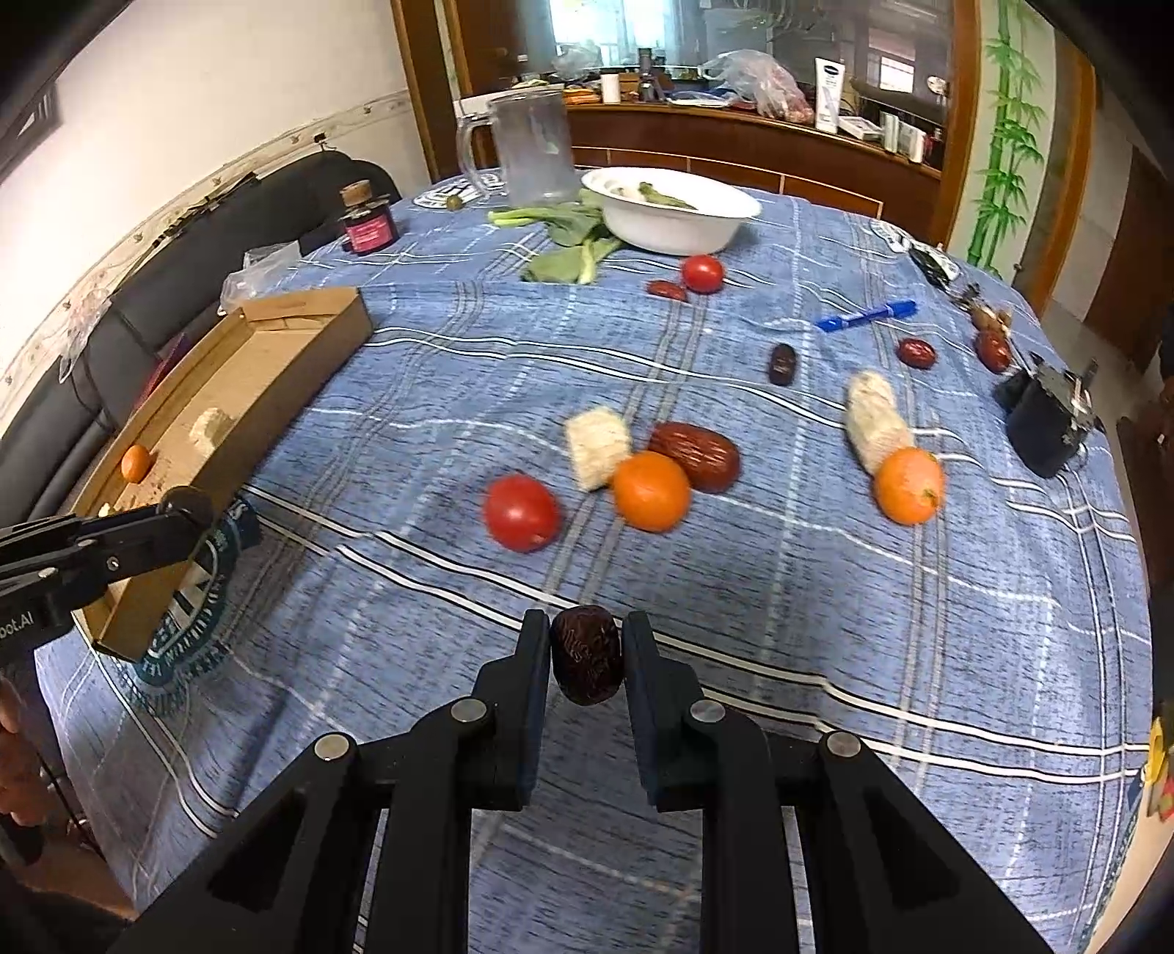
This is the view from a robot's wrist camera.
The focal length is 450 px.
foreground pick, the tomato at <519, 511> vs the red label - the tomato
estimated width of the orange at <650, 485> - 3.2 cm
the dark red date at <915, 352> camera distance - 23.2 cm
